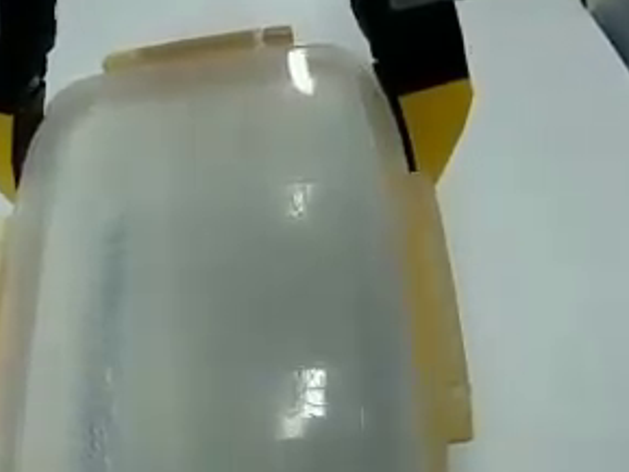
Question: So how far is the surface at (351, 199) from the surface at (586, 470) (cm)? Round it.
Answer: 14 centimeters.

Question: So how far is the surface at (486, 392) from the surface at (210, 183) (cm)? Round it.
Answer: 12 centimeters.

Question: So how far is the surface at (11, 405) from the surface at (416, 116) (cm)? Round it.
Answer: 12 centimeters.

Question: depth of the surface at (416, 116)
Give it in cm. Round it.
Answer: 12 centimeters.

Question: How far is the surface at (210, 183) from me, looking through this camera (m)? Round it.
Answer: 0.11 meters.

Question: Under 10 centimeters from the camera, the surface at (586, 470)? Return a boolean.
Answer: False

